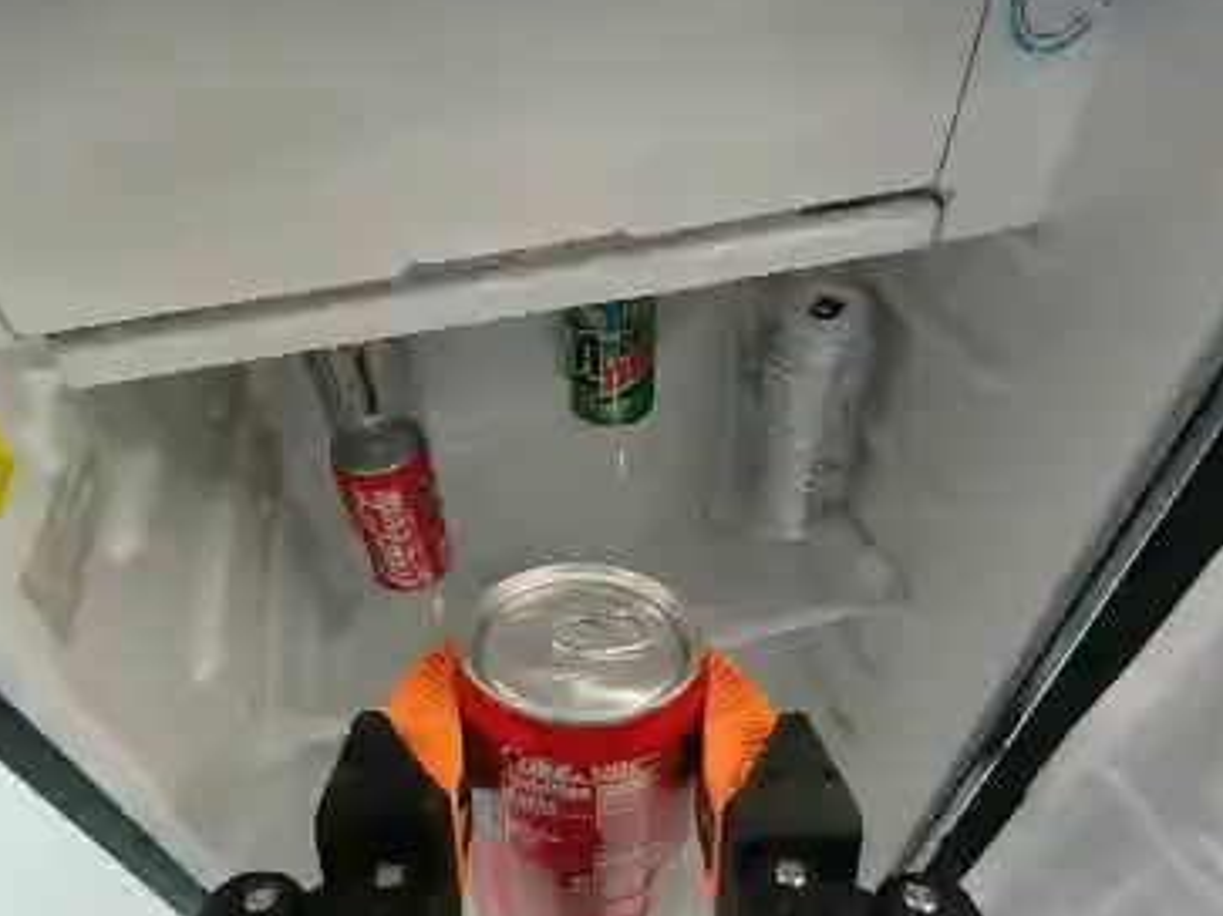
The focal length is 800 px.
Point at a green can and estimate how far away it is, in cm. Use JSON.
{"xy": [611, 362], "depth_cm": 60.5}
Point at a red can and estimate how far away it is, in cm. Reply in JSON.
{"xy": [584, 789], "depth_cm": 16.3}
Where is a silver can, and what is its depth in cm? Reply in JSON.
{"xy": [813, 419], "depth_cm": 46.7}
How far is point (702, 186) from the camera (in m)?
0.280
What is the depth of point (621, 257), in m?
0.299
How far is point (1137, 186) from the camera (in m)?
0.281
